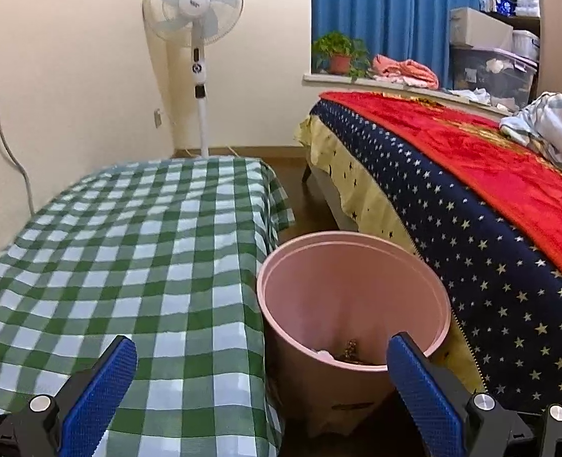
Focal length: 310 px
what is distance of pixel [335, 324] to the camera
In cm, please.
53.1
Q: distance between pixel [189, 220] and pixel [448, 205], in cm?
37.6
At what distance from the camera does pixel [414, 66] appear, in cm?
158.1
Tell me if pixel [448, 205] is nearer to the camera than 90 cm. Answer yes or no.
yes
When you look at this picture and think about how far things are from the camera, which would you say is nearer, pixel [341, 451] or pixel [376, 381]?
pixel [376, 381]
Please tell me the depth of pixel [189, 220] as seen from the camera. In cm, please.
46.7
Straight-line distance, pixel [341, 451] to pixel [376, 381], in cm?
28.0
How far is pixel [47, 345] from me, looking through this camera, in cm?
24.3
